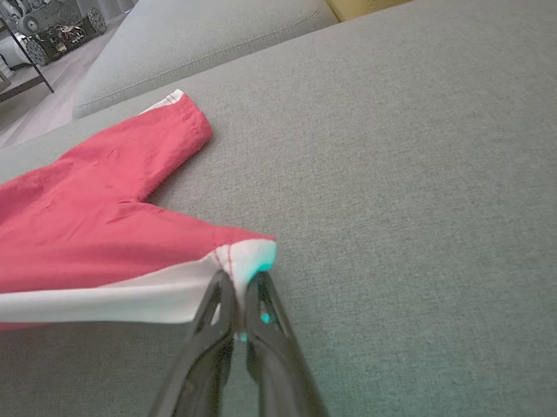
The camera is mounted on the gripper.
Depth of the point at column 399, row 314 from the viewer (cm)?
18.5

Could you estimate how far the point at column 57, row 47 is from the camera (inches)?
114.6

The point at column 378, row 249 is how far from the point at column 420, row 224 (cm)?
2.8

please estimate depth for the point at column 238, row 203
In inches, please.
10.2

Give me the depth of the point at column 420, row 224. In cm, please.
21.3

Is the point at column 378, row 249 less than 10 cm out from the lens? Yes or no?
no

